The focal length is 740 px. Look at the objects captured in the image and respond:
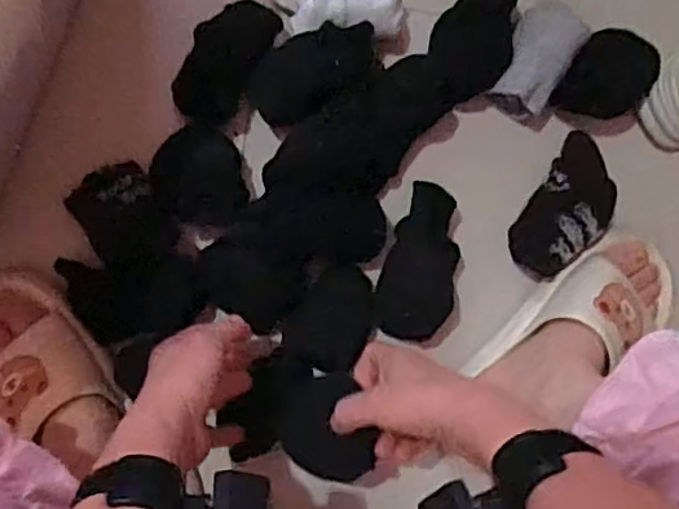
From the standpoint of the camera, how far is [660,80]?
0.668m

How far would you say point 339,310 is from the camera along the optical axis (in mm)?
639

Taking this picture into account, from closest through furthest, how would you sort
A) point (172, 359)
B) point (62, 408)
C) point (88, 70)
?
1. point (172, 359)
2. point (62, 408)
3. point (88, 70)

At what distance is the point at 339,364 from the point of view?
0.635m

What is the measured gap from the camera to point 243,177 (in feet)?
2.063

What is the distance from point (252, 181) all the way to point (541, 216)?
248mm

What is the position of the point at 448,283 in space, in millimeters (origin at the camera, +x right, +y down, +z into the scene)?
(93, 25, 642)

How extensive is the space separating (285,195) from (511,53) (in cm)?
22.9

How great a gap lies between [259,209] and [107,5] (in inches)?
8.15

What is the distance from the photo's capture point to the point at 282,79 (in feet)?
2.046

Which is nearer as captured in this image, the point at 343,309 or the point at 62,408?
the point at 62,408

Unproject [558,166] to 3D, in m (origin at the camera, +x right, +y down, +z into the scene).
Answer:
(0.191, -0.077, 0.660)

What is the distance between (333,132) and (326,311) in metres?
0.153

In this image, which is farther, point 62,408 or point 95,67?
point 95,67

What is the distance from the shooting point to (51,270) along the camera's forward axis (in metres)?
0.596

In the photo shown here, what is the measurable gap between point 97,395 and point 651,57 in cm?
54.7

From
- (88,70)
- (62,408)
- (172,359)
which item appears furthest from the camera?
(88,70)

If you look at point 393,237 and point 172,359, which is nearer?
point 172,359

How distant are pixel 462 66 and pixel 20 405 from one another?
44.8 centimetres

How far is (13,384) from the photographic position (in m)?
0.548

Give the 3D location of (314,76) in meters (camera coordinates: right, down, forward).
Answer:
(-0.021, -0.148, 0.621)

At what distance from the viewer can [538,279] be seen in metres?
0.662

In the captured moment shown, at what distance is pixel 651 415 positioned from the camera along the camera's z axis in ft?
1.540
